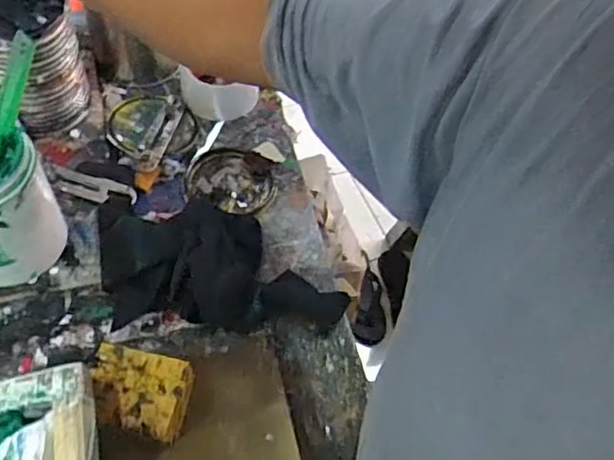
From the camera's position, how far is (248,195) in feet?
2.166

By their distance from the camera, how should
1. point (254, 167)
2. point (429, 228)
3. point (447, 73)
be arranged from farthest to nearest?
point (254, 167), point (429, 228), point (447, 73)

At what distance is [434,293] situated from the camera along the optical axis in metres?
0.343

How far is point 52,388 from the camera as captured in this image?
0.465 m

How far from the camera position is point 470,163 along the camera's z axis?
0.291m

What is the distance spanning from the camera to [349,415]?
21.26 inches

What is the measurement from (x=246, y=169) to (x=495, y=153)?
43.7cm

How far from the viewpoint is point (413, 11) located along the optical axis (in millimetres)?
310

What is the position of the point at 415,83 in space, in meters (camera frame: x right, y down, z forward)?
(0.059, -0.079, 0.318)

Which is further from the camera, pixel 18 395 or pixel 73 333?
pixel 73 333

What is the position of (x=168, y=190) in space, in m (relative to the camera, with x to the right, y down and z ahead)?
(-0.154, -0.044, 0.654)

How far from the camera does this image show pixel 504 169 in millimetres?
270

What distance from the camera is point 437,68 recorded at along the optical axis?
0.303 m

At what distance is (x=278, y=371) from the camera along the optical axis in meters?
0.565

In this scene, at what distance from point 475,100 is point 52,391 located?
38.6cm

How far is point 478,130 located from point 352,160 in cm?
14.8

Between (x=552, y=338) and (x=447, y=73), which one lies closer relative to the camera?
(x=552, y=338)

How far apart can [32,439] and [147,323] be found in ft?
0.525

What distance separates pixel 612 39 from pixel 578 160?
4.8cm

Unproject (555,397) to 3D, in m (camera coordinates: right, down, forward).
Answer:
(0.108, 0.073, 0.257)

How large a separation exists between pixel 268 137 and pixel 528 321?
0.491 meters

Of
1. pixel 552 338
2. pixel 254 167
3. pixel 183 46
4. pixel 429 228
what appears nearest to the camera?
pixel 552 338

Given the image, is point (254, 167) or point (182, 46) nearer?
point (182, 46)
